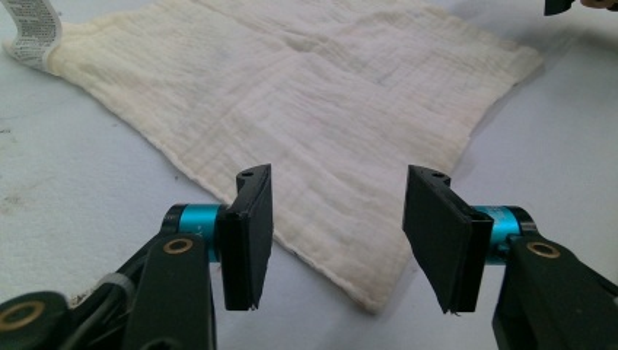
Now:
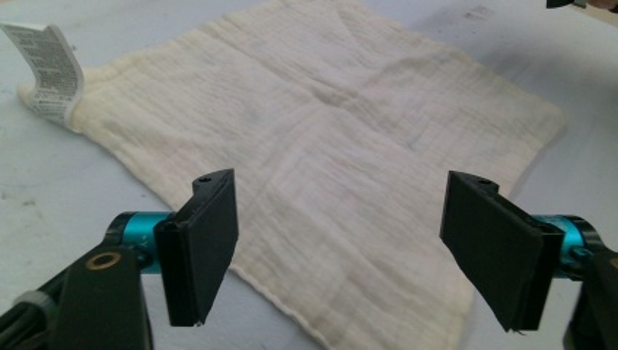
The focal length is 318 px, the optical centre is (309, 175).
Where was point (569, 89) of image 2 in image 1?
[547, 35]
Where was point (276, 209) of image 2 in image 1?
[241, 131]
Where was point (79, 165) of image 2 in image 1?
[55, 100]
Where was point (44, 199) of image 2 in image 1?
[19, 126]
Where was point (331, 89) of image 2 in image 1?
[304, 39]
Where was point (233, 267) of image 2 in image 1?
[196, 178]
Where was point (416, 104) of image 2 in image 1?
[387, 49]
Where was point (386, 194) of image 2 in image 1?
[353, 119]
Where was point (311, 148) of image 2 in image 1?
[280, 84]
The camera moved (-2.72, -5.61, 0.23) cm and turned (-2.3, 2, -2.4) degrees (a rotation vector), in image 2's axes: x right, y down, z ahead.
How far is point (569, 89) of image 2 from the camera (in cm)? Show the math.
In image 1: (547, 35)
Lens distortion: small
Corrected for the turn = (547, 35) rotated by (2.3, -2, 2.4) degrees = (540, 33)
Parallax in y = 33 - 89 = -56 px
Pixels from centre = 33 - 175 = -142 px
Depth = (focal length × move down - pixels from centre × move ahead) / parallax = (318 × (-5.61) - (-142) × 0.23) / (-56) = (-1783.98 - (-32.66)) / (-56) = -1751.32 / (-56) = 31.3 cm
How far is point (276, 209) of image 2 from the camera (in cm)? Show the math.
In image 1: (241, 131)
Lens distortion: small
Corrected for the turn = (241, 131) rotated by (2.3, -2, 2.4) degrees = (231, 114)
Parallax in y = 114 - 209 = -95 px
Pixels from centre = 114 - 175 = -61 px
Depth = (focal length × move down - pixels from centre × move ahead) / parallax = (318 × (-5.61) - (-61) × 0.23) / (-95) = (-1783.98 - (-14.03)) / (-95) = -1769.95 / (-95) = 18.6 cm
